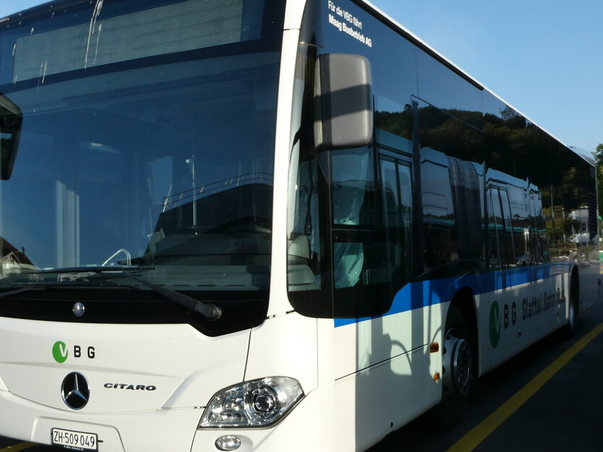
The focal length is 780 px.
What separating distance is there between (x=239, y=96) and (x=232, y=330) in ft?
4.05

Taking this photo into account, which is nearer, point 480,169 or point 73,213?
point 73,213

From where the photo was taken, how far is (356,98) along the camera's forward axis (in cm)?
397

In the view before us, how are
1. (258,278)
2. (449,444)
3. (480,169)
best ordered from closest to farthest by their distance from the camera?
1. (258,278)
2. (449,444)
3. (480,169)

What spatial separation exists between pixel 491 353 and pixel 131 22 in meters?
4.75

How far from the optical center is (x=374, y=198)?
193 inches

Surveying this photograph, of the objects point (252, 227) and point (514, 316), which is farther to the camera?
point (514, 316)

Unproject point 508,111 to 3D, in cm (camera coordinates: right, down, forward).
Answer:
(237, -132, 914)

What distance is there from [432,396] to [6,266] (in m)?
3.17

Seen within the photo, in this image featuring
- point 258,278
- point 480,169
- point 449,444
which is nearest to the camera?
point 258,278

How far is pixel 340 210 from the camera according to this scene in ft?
14.2

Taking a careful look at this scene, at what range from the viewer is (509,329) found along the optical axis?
8.24 m

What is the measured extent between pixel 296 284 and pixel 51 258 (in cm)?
152

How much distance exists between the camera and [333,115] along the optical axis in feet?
13.1

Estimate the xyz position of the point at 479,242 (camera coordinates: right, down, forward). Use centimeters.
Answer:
(165, 15, 735)

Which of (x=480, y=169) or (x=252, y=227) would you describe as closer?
(x=252, y=227)

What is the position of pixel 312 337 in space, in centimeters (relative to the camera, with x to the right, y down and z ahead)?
(6, 57, 397)

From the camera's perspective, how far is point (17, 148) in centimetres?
473

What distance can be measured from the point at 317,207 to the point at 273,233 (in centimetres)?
33

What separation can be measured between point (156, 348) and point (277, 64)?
1609 millimetres

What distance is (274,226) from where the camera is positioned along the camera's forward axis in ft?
12.8

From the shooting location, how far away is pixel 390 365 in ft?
16.2

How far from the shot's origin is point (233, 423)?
3891 mm
